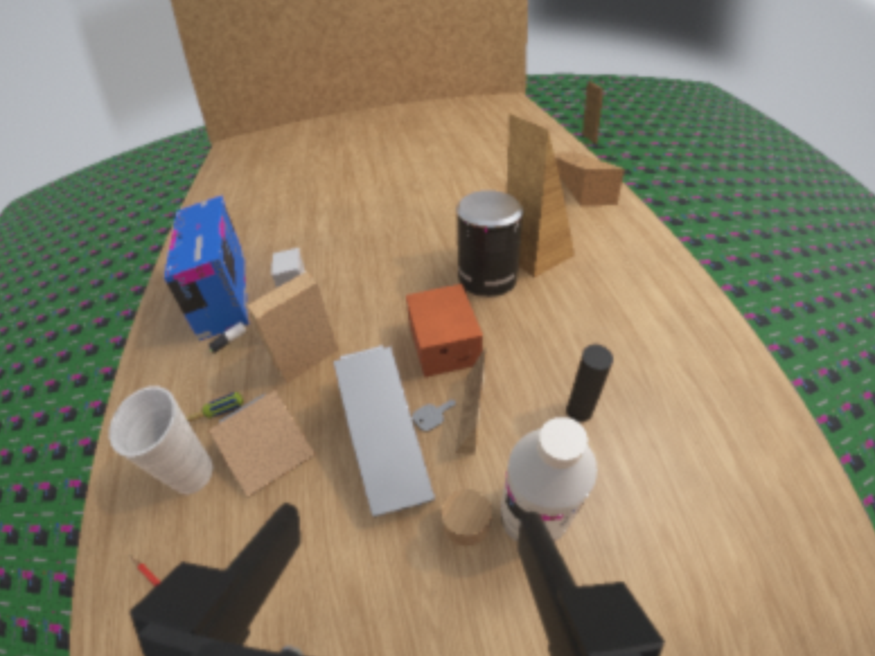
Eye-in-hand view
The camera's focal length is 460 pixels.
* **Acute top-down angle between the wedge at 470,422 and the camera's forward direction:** 12 deg
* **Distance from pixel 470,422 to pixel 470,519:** 8.8 cm
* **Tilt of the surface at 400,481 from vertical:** 70 deg
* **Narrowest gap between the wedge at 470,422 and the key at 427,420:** 0.7 cm
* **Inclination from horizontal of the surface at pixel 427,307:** 0 deg
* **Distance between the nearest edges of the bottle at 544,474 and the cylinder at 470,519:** 0.9 cm
